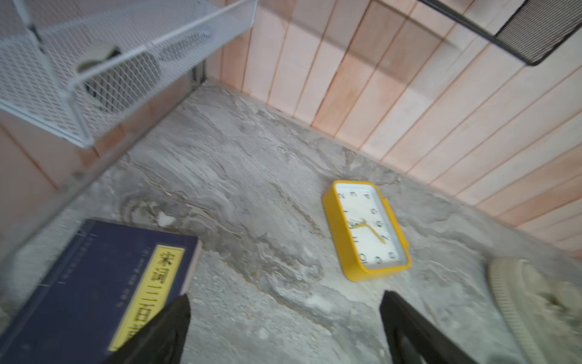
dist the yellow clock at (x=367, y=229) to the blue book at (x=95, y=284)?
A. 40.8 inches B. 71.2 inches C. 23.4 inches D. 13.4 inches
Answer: D. 13.4 inches
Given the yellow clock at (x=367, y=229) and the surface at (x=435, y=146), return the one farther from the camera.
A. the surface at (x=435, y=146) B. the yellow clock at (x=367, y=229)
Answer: A. the surface at (x=435, y=146)
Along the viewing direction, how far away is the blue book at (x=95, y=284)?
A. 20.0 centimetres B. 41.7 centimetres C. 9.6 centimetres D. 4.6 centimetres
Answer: A. 20.0 centimetres
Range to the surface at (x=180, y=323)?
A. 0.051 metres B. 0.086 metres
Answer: B. 0.086 metres
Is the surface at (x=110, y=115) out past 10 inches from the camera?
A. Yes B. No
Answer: B. No
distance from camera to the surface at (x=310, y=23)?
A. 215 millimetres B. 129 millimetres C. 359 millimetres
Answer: C. 359 millimetres
